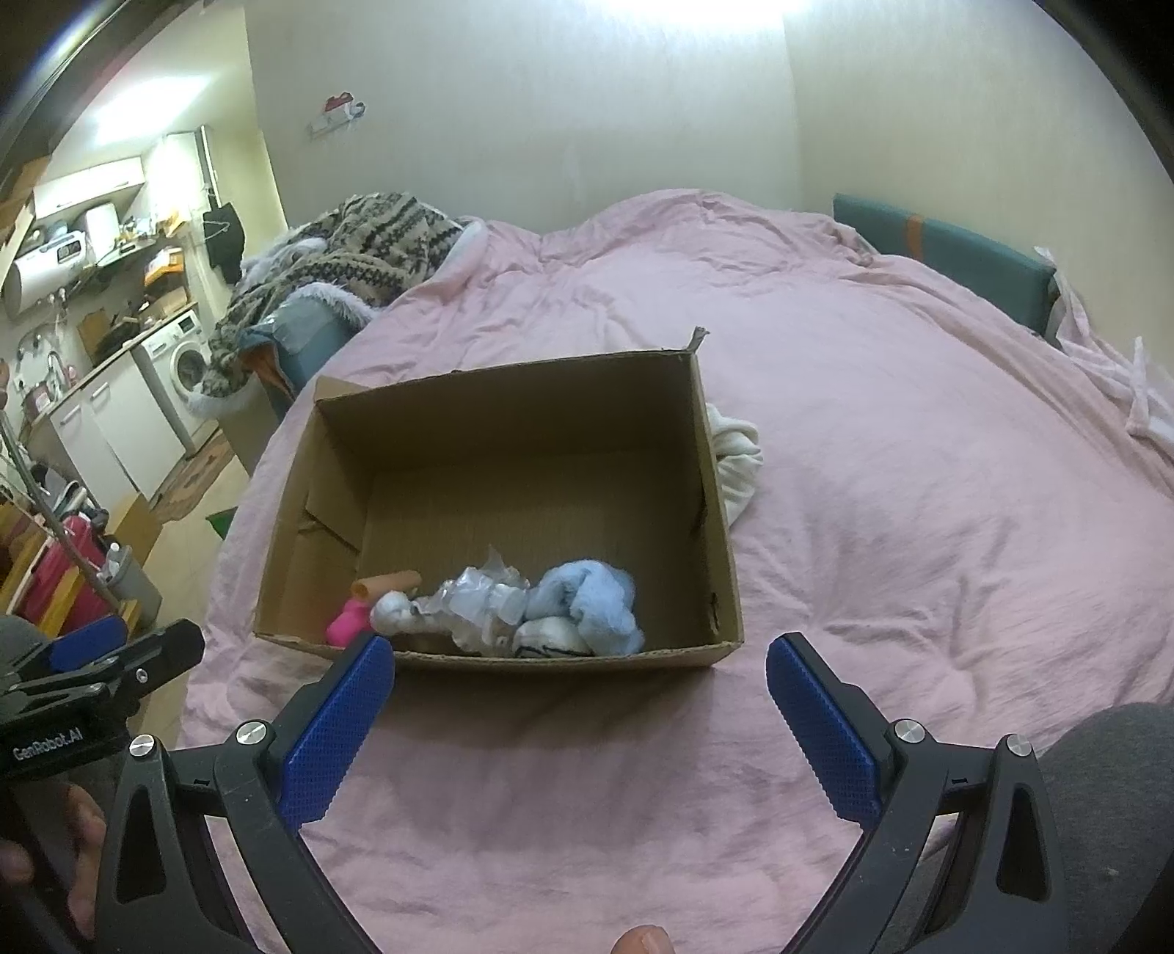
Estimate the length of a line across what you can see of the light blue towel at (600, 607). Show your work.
Real size ≈ 6.1 cm
Opposite edges: (542, 578), (637, 626)
Apparent size = √((637 - 542)² + (626 - 578)²) = 106 px
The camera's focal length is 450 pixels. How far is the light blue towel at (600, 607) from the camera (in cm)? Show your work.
Depth = focal length · real size / apparent size = 450 · 6.1 / 106 = 25.9 cm
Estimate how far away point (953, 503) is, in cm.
30.9
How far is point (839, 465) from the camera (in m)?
0.378
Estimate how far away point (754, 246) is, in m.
1.034
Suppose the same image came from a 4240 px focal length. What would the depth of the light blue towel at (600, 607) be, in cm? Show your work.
Depth = focal length · real size / apparent size = 4240 · 6.1 / 106 = 244.0 cm
